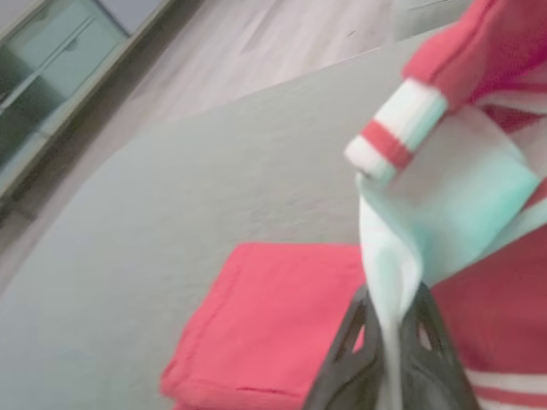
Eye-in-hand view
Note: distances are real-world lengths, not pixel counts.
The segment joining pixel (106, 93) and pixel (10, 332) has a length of 240.8 centimeters.
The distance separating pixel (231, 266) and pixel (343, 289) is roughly 9.2 centimeters.
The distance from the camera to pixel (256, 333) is 23.2 centimeters.
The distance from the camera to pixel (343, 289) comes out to 21.5 centimeters.
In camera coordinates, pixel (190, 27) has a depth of 267.6 centimeters.
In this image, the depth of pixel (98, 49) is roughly 232.2 centimeters.
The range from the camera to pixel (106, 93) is 271.4 centimeters.
